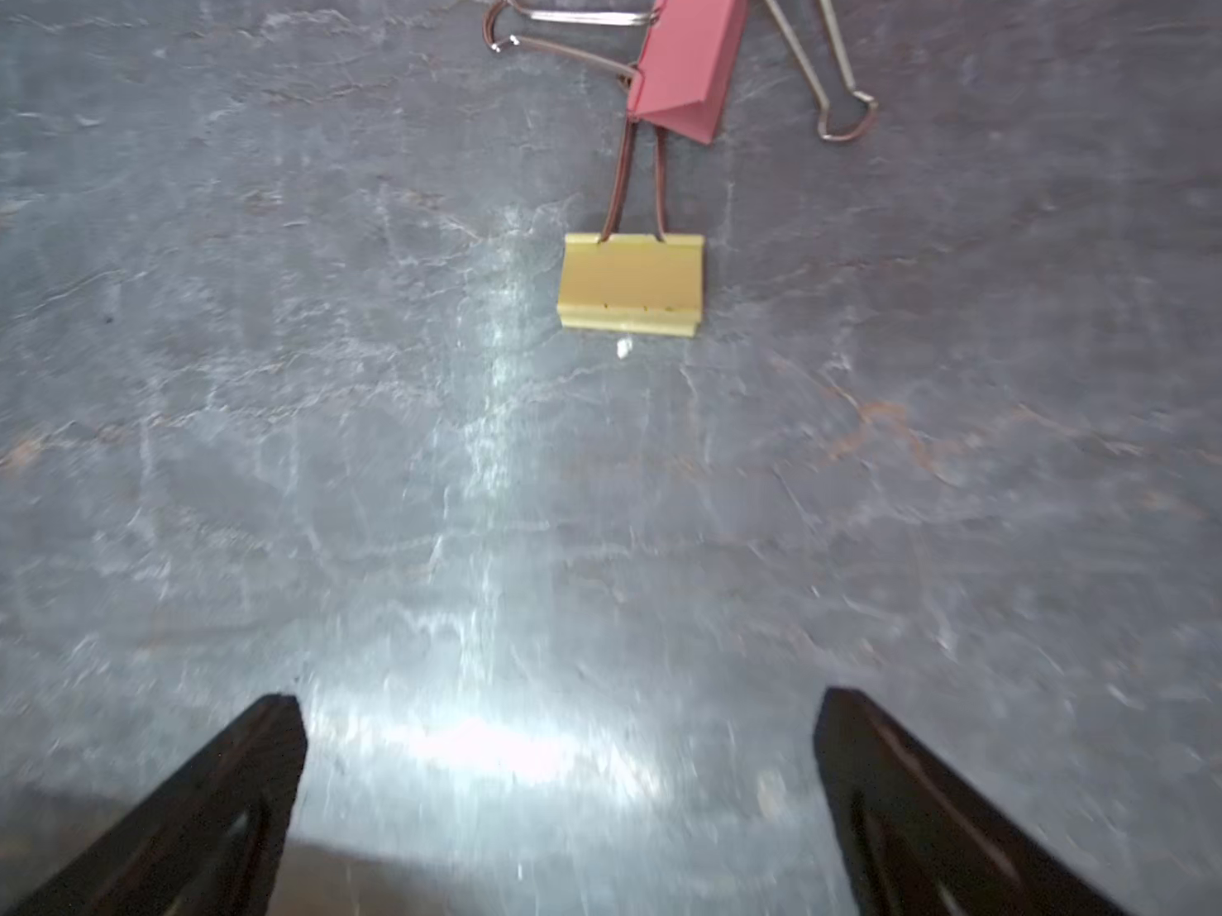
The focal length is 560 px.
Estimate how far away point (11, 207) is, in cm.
25.2
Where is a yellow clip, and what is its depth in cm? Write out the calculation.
Position in the image: (632, 280)
Opposite edges: (561, 280), (703, 286)
Span in the image = √((703 - 561)² + (286 - 280)²) = 142 px
True span ≈ 5.0 cm
Depth = focal length × true span / span in the image = 560 × 5.0 / 142 = 19.7 cm
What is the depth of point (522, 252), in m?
0.222
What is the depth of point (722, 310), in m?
0.213
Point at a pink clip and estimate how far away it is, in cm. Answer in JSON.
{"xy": [692, 52], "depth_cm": 19.5}
